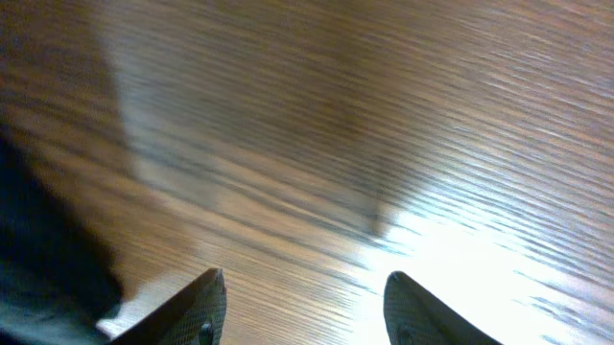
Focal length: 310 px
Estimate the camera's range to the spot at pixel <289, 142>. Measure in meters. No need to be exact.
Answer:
0.10 meters or so.
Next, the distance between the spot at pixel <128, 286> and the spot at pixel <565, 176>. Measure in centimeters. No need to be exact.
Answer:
~17 centimeters
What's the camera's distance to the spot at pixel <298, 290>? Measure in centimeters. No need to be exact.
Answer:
Estimated at 12 centimeters.
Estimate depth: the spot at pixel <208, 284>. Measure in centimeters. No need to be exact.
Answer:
About 8 centimeters from the camera.
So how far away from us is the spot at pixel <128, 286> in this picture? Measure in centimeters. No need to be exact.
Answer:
I'd estimate 14 centimeters.
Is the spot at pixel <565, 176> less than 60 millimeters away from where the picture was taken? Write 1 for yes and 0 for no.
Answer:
0
